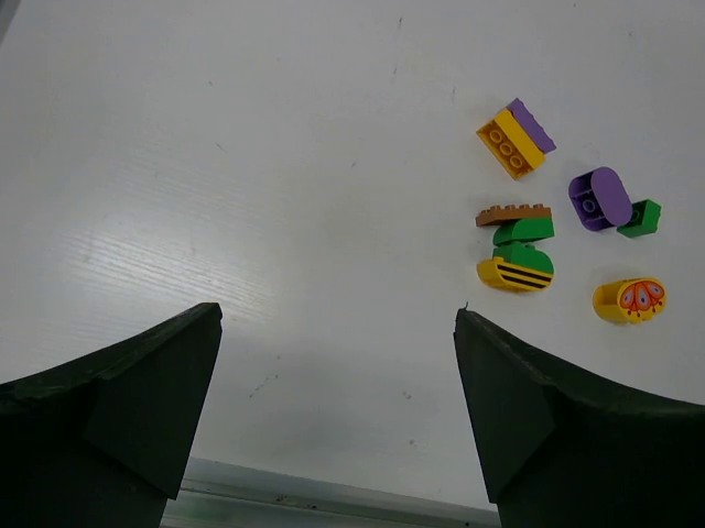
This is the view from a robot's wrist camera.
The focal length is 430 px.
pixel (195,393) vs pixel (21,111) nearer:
pixel (195,393)
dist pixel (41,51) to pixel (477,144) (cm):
38.2
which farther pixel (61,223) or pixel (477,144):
pixel (477,144)
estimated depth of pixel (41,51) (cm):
33.4
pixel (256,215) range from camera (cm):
36.3
